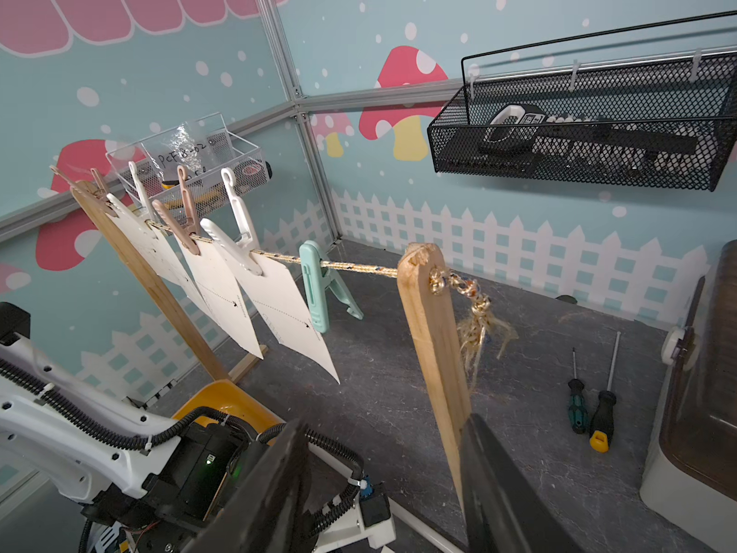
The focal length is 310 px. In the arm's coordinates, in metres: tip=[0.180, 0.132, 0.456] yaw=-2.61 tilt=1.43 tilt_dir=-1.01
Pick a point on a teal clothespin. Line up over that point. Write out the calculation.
Teal clothespin: pixel (320, 279)
Where the gripper would land: below the image
Gap right in the image ≈ -0.043 m
Gap up in the image ≈ 0.110 m
Image right, in the arm's axes = (cos(yaw), sin(yaw)) = (cos(-2.61), sin(-2.61)) = (-0.862, -0.507)
Image up, in the arm's axes = (-sin(yaw), cos(yaw)) = (0.507, -0.862)
Move = gap right × image right + gap up × image up = -0.043 × (-0.862, -0.507) + 0.110 × (0.507, -0.862) = (0.093, -0.073) m
Target = tip + move = (0.180, 0.132) + (0.093, -0.073) = (0.273, 0.059) m
Distance to move = √(0.093² + (-0.073)²) = 0.118 m
Lined up before moving (within 0.02 m)? 0.118 ≥ 0.02, so no
